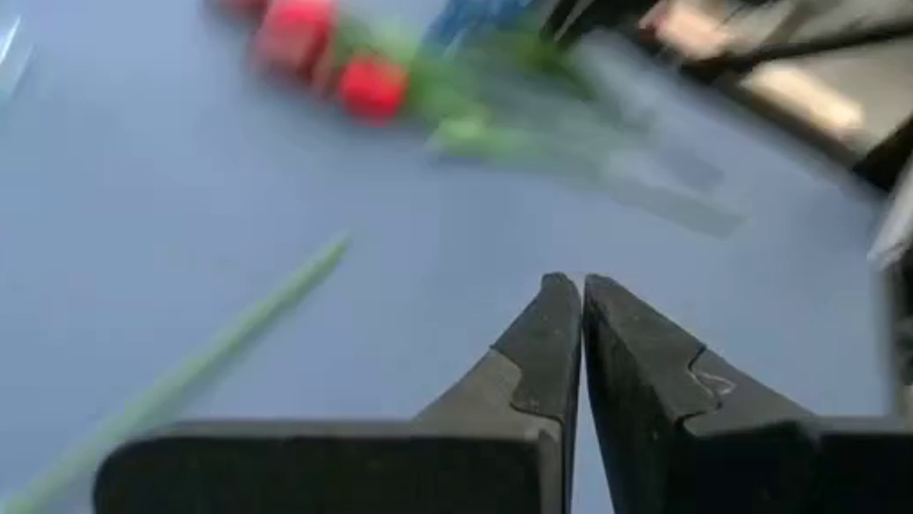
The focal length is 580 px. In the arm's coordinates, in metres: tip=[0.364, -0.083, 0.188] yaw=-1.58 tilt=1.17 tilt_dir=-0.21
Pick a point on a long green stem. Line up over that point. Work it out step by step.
Long green stem: pixel (188, 381)
Where the gripper would land: below the picture
Gap right in the picture: about -0.088 m
Gap up in the picture: about 0.055 m
Picture right, in the arm's axes = (cos(yaw), sin(yaw)) = (cos(-1.58), sin(-1.58)) = (-0.009, -1.000)
Picture up, in the arm's axes = (-sin(yaw), cos(yaw)) = (1.000, -0.009)
Move = gap right * picture right + gap up * picture up = -0.088 * (-0.009, -1.000) + 0.055 * (1.000, -0.009) = (0.056, 0.088) m
Target = tip + move = (0.364, -0.083) + (0.056, 0.088) = (0.420, 0.005) m
Distance to move = sqrt(0.056^2 + 0.088^2) = 0.104 m
Lined up already (within 0.02 m)? 0.104 >= 0.02, so no
